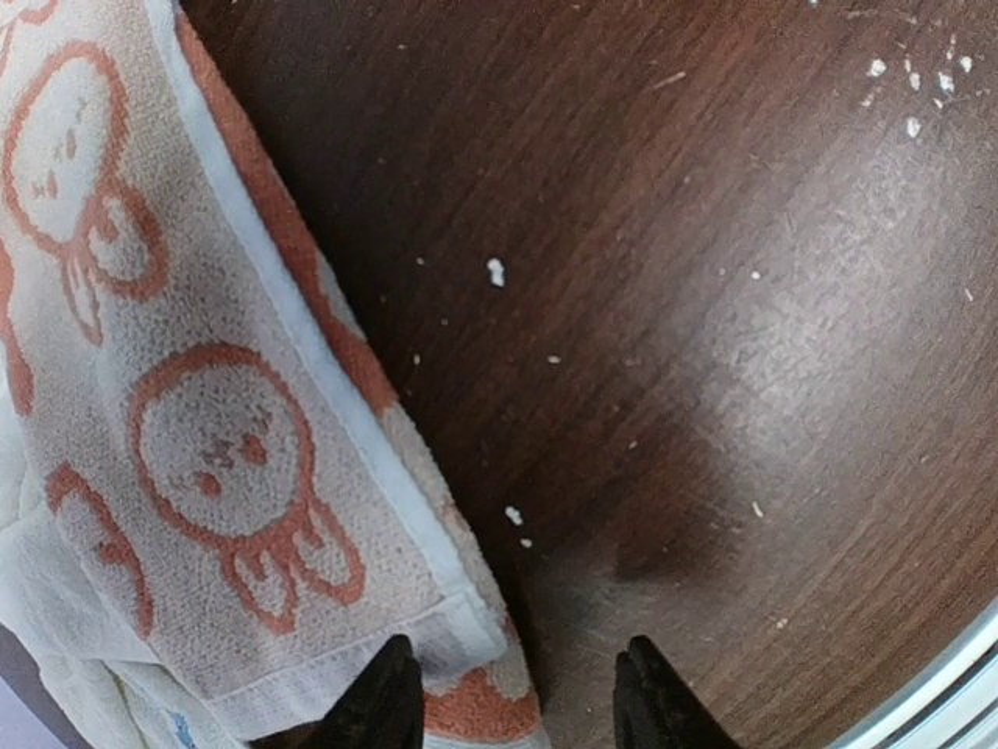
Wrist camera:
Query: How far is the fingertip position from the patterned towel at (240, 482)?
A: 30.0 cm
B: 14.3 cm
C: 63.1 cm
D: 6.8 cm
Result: D
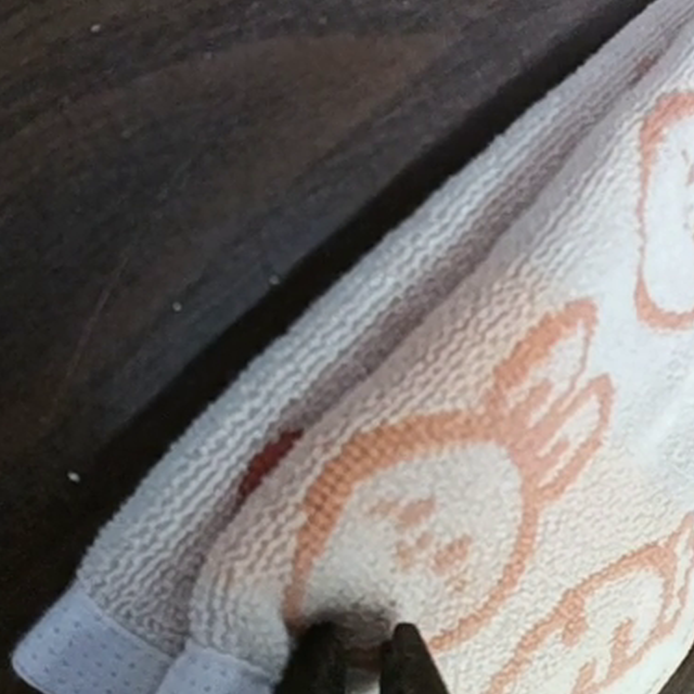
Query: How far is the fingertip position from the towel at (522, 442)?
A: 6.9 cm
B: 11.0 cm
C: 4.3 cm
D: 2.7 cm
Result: C
